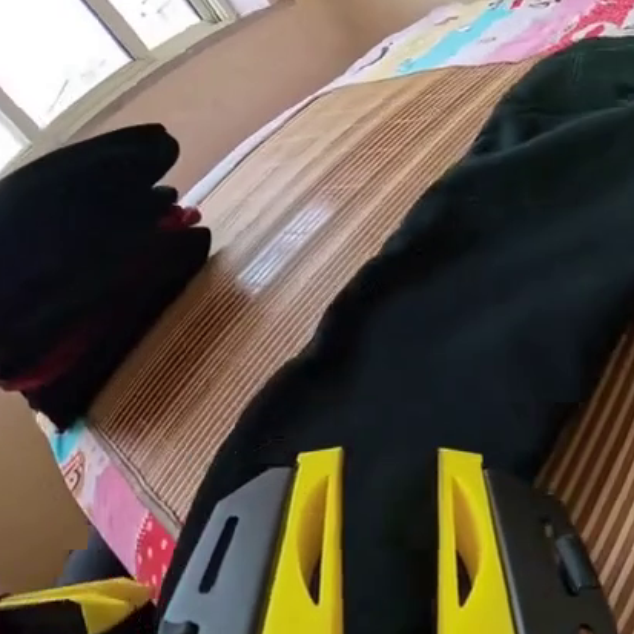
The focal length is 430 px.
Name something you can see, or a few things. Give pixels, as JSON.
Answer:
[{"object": "patchwork quilt", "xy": [628, 14]}]

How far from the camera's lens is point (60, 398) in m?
0.455

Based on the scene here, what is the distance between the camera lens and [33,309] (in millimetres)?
420

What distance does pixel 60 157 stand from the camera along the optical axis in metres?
0.419

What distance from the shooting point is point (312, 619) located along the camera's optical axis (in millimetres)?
61

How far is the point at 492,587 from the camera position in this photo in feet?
0.206

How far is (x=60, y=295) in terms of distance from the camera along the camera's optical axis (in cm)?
43.6

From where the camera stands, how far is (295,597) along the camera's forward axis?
66 mm

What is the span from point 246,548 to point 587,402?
14.7cm

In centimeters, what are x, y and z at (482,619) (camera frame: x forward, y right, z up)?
(5.7, 2.8, -5.1)

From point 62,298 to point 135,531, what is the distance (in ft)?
0.921

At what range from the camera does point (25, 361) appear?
0.427 m

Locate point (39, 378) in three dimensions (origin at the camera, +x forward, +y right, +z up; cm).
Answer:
(44.1, -31.7, -4.6)
